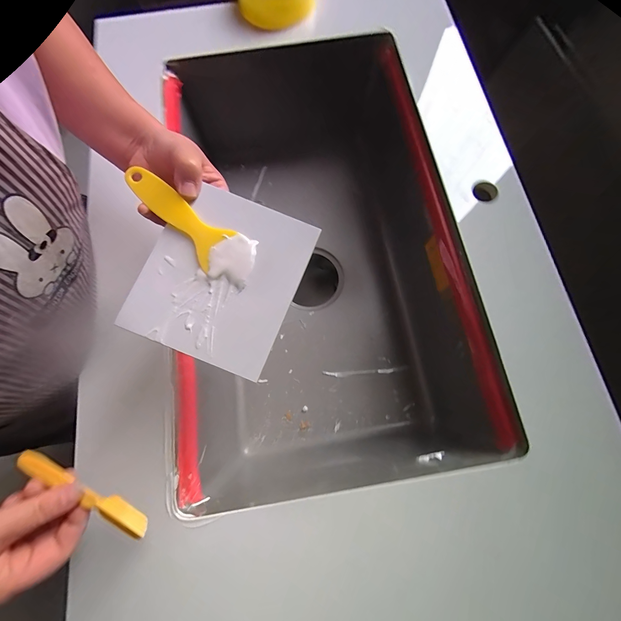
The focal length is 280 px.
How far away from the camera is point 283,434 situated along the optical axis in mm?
503

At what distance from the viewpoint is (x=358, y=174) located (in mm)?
645

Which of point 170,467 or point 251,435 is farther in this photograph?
point 251,435

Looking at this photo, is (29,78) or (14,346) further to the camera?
(14,346)

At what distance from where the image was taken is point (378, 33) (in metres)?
0.469

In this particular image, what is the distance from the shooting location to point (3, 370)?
232 mm

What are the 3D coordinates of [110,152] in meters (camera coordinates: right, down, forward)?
(-0.211, -0.167, 0.297)

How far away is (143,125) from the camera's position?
11.11 inches

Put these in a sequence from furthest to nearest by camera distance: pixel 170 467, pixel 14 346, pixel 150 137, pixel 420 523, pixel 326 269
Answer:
pixel 326 269 → pixel 420 523 → pixel 170 467 → pixel 150 137 → pixel 14 346

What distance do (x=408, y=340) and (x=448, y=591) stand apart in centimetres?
35.9

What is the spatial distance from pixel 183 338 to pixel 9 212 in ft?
0.460

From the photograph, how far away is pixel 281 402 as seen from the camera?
0.521m

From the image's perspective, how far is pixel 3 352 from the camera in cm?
22.3

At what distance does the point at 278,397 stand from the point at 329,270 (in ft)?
2.646

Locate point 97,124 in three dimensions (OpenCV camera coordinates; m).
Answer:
(-0.218, -0.190, 0.288)

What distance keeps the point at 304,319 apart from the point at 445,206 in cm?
31.1

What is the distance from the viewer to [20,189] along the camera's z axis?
0.192 metres

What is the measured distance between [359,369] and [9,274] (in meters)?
0.475

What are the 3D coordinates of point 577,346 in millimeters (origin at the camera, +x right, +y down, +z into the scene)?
(330, 45, 348)

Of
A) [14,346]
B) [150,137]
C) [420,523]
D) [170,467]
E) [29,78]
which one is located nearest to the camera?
[29,78]

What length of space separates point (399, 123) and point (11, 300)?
1.807 ft

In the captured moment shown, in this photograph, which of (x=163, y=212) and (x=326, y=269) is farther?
(x=326, y=269)

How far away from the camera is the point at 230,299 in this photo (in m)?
0.252
